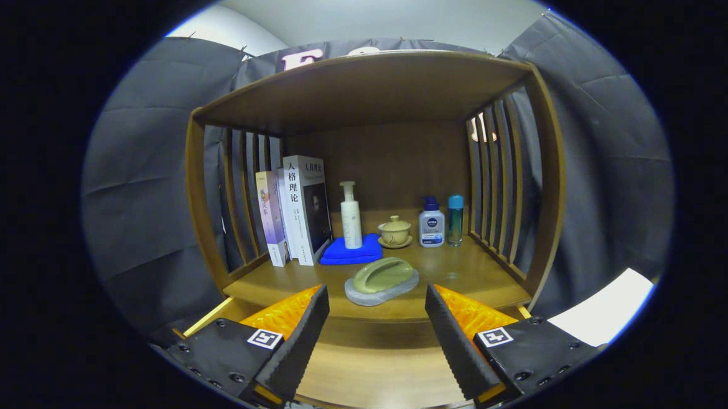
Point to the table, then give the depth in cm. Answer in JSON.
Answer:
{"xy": [462, 274], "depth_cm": 31.8}

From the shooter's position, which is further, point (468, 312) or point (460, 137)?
point (460, 137)

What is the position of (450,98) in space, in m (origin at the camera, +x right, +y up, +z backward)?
(0.160, 0.235, -0.315)

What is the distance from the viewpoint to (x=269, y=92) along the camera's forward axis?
0.806 feet

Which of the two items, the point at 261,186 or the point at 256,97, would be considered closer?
the point at 256,97

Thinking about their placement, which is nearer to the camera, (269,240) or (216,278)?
(216,278)

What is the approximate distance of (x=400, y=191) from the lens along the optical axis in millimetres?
545

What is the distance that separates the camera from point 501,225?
322mm

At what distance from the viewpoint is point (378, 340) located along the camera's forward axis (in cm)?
29.0

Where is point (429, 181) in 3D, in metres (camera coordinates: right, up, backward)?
(0.176, 0.073, -0.526)

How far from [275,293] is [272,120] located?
1.307 ft

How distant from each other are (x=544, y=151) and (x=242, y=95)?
43.6 centimetres

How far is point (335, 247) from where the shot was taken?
45.9cm

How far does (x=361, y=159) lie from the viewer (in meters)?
0.546

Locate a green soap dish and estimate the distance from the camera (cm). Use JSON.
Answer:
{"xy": [382, 279], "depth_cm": 29.1}

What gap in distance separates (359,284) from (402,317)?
84 millimetres

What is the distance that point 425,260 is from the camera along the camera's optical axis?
15.74 inches

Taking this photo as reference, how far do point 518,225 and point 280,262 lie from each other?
0.478 metres

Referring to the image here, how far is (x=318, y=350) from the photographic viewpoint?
26.5 cm
